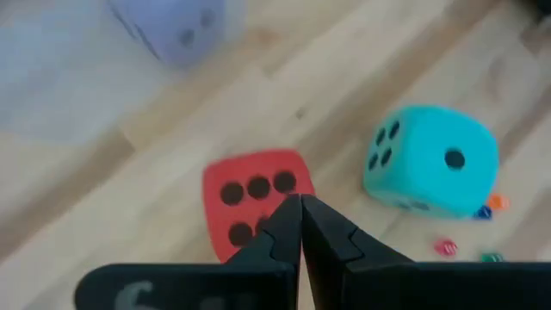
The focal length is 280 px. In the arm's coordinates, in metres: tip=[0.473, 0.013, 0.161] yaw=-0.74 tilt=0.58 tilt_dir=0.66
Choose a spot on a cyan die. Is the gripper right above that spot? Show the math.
Cyan die: pixel (430, 159)
Spot straight below the gripper: (268, 214)
Offset right in the picture ≈ 0.118 m
Offset up in the picture ≈ 0.040 m
Picture right, in the arm's axes = (cos(yaw), sin(yaw)) = (cos(-0.74), sin(-0.74)) = (0.738, -0.674)
Picture up, in the arm's axes = (-sin(yaw), cos(yaw)) = (0.674, 0.738)
Move = offset right × picture right + offset up × picture up = 0.118 × (0.738, -0.674) + 0.040 × (0.674, 0.738) = (0.114, -0.050) m
Target = tip + move = (0.473, 0.013) + (0.114, -0.050) = (0.587, -0.037) m
Length of the move = √(0.114² + (-0.050)²) = 0.124 m
Lined up (within 0.02 m)? 0.124 ≥ 0.02, so no
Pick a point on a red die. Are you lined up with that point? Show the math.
Red die: pixel (250, 202)
Spot straight below the gripper: (268, 214)
Offset right in the picture ≈ -0.020 m
Offset up in the picture ≈ 0.007 m
Picture right, in the arm's axes = (cos(yaw), sin(yaw)) = (cos(-0.74), sin(-0.74)) = (0.738, -0.674)
Picture up, in the arm's axes = (-sin(yaw), cos(yaw)) = (0.674, 0.738)
Move = offset right × picture right + offset up × picture up = -0.020 × (0.738, -0.674) + 0.007 × (0.674, 0.738) = (-0.010, 0.019) m
Target = tip + move = (0.473, 0.013) + (-0.010, 0.019) = (0.463, 0.032) m
Length of the move = √((-0.010)² + 0.019²) = 0.021 m
Lined up (within 0.02 m)? 0.021 ≥ 0.02, so no
